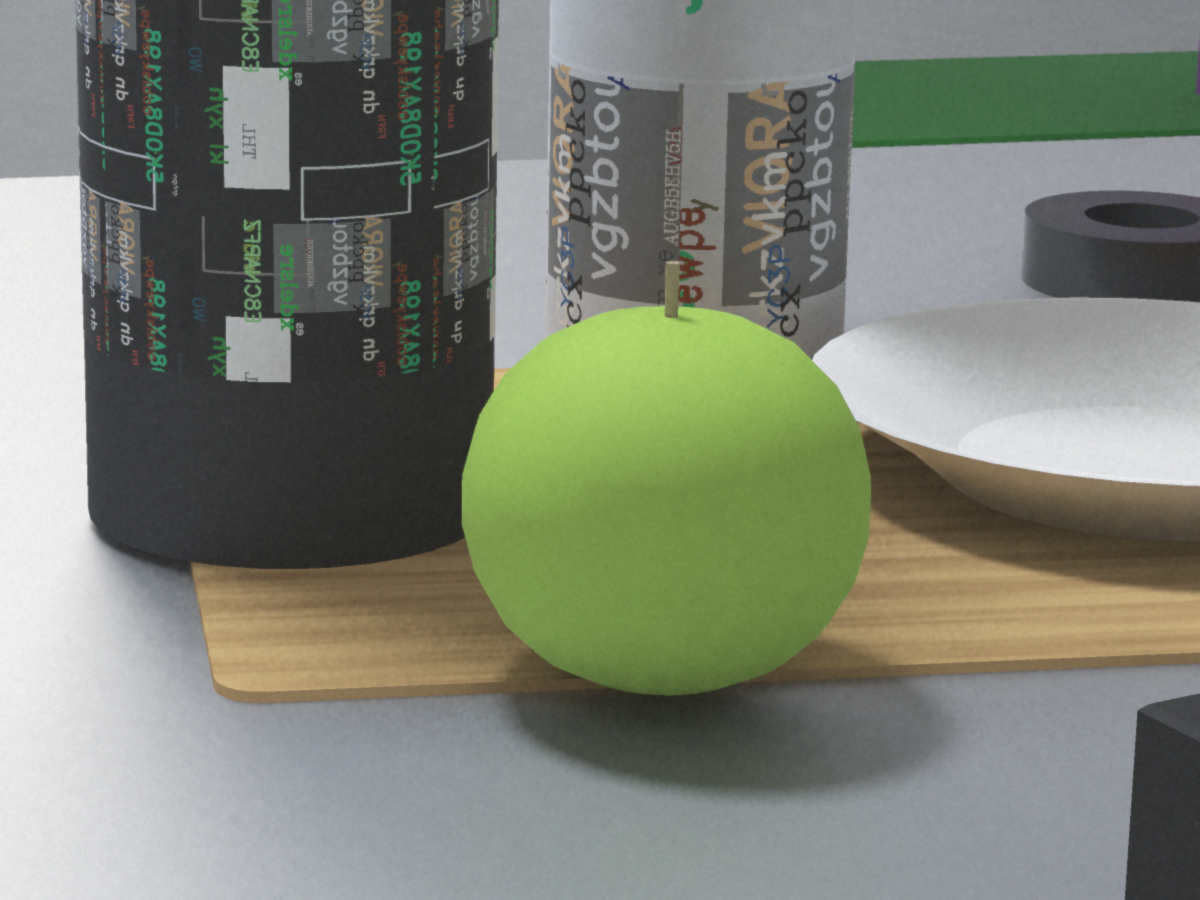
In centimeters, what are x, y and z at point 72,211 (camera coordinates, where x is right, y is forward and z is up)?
(-15.7, 104.3, 7.1)

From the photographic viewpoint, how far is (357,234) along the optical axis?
2.314 feet

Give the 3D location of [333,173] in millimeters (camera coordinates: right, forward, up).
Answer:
(-53, 700, 55)

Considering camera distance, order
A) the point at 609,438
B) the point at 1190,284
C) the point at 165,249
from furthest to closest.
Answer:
1. the point at 1190,284
2. the point at 165,249
3. the point at 609,438

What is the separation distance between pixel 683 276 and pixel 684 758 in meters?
0.22

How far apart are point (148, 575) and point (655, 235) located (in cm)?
16.7

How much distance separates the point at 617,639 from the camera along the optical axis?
629 mm

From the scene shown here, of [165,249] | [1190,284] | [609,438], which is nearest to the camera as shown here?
[609,438]

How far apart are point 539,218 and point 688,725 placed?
418 mm

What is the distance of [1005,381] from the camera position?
83.8 centimetres

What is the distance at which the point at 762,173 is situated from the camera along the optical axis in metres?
0.82

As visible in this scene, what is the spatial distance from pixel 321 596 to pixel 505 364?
191 millimetres

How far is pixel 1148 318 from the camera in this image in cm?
85.9

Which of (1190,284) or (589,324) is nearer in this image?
(589,324)

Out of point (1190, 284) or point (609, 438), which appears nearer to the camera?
point (609, 438)

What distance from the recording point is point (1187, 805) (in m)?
0.54

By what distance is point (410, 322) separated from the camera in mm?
717

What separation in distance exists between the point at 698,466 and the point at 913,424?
0.19 m

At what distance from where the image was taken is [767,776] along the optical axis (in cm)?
62.4

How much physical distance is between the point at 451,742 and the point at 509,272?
359 millimetres

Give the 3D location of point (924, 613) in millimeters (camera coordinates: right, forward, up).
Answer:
(65, 704, -33)

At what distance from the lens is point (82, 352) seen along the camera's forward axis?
891 millimetres

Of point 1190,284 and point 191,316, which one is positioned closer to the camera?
point 191,316
